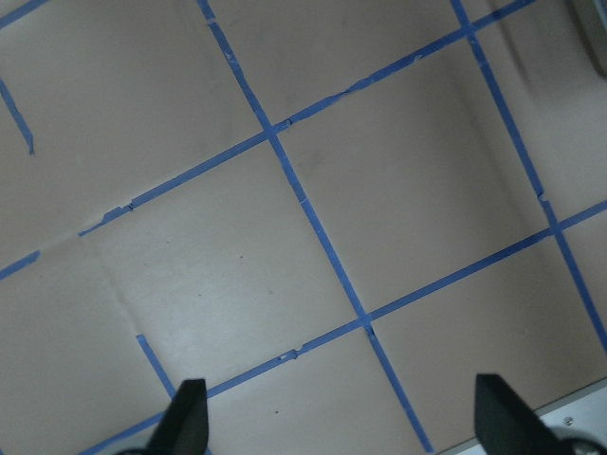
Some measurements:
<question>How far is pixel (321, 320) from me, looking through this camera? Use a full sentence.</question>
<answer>Pixel (321, 320) sits 52 centimeters from the camera.</answer>
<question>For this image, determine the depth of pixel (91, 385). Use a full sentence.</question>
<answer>Pixel (91, 385) has a depth from the camera of 53 centimeters.</answer>
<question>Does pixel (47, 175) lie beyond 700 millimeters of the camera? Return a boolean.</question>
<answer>False</answer>
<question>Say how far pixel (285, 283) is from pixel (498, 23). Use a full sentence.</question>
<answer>The actual distance between pixel (285, 283) and pixel (498, 23) is close to 37 centimeters.</answer>
